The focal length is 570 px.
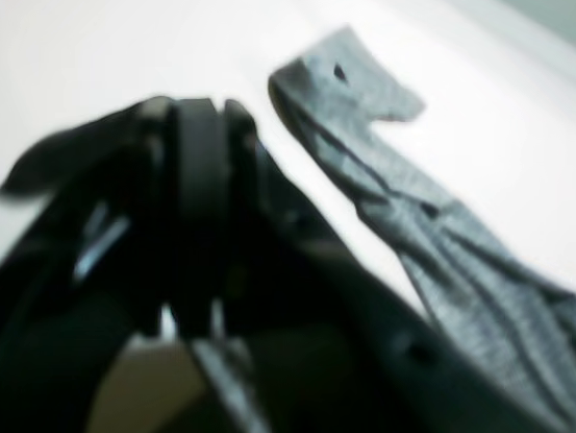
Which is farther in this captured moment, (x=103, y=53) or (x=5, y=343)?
(x=103, y=53)

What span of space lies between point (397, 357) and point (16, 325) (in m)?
0.04

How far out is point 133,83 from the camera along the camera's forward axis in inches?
14.80

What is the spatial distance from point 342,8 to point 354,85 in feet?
0.33

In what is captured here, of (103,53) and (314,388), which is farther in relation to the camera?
(103,53)

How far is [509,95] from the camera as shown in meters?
0.57

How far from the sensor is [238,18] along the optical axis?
45.9 centimetres

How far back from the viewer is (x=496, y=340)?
0.40m

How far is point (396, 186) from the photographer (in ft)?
1.41

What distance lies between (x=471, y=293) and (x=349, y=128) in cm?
13.8

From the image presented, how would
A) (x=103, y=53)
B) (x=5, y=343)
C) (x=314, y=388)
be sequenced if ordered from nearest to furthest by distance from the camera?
1. (x=5, y=343)
2. (x=314, y=388)
3. (x=103, y=53)

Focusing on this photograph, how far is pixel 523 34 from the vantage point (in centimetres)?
64.4

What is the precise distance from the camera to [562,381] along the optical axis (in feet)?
1.32

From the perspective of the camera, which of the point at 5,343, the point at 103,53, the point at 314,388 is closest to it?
the point at 5,343

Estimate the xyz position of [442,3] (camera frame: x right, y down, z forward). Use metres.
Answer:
(0.156, -0.222, 0.611)

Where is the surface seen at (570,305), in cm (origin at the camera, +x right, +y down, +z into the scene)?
(19.3, 6.0, 44.7)

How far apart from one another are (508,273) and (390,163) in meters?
0.11

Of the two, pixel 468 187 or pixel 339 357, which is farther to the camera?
pixel 468 187

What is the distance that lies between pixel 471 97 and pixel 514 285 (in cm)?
18.6

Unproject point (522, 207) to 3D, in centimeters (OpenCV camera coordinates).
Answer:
(18.1, -0.9, 49.0)

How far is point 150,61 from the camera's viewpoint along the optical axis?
15.46 inches

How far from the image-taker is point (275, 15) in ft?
1.59
